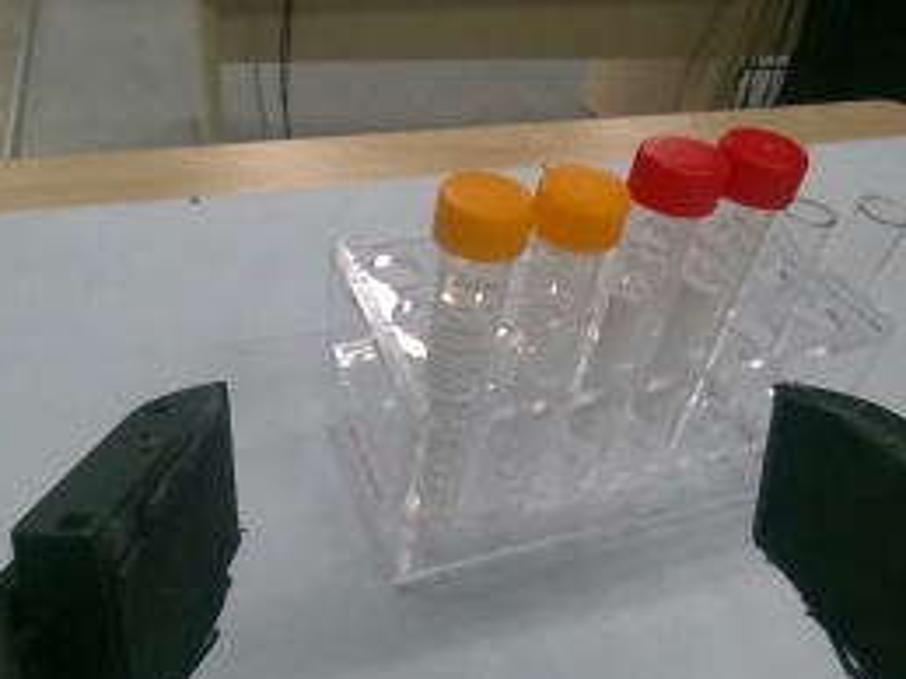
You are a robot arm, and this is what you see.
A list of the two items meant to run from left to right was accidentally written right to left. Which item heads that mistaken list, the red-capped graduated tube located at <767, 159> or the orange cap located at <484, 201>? the red-capped graduated tube
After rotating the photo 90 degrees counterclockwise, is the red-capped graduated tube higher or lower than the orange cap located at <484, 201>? higher
